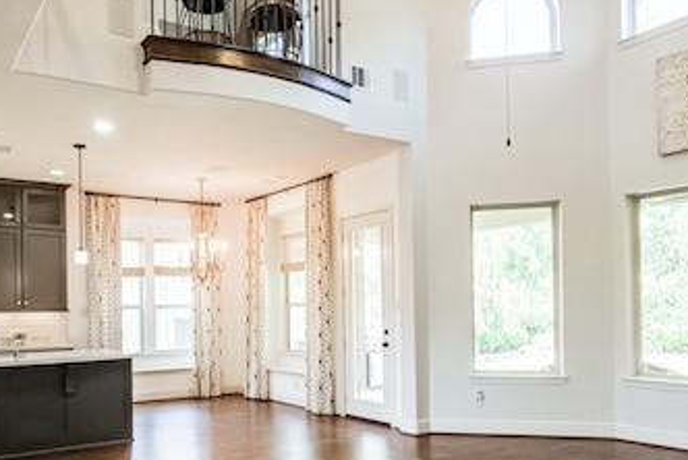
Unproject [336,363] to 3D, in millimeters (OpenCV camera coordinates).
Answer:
(-109, 1633, 7385)

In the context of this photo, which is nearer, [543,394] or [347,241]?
[543,394]

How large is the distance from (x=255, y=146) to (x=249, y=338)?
357cm

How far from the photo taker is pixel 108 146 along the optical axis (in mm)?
5979

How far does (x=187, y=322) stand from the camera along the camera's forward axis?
346 inches

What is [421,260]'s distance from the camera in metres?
6.34

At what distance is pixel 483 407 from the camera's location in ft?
20.4

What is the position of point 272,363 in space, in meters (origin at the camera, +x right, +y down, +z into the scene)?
(-1.04, 1.92, 8.59)

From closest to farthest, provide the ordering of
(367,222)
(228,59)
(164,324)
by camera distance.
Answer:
1. (228,59)
2. (367,222)
3. (164,324)

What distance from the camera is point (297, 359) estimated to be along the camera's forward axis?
26.9ft

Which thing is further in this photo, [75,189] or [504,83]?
[75,189]

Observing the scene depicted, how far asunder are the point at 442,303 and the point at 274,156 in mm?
2305

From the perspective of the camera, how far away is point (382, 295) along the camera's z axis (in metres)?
6.90

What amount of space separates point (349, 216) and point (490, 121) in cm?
186

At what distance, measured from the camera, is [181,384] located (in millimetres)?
8527

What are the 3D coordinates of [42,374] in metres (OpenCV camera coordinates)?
(-2.76, 1.31, 5.24)

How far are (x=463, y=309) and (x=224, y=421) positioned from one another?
2.90m

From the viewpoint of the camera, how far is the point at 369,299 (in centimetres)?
717

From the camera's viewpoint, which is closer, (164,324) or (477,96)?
(477,96)

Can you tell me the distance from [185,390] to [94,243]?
247 centimetres

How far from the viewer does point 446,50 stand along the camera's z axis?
6.65m

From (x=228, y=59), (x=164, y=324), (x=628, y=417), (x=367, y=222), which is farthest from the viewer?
(x=164, y=324)

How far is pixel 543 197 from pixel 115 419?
469 centimetres
